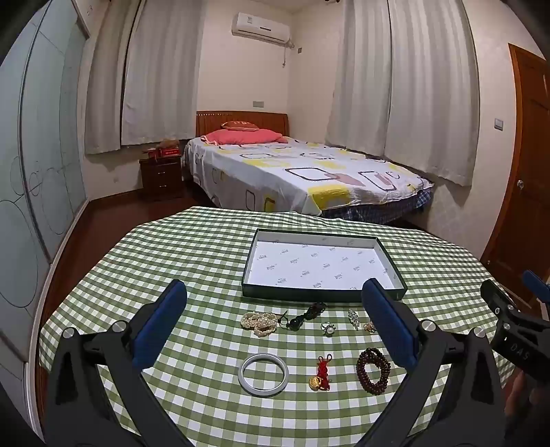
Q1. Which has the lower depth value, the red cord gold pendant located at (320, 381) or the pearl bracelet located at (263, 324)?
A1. the red cord gold pendant

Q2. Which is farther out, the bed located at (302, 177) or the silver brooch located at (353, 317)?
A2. the bed

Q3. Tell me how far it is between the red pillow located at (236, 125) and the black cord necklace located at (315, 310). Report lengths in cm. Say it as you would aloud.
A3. two hundred thirty-four centimetres

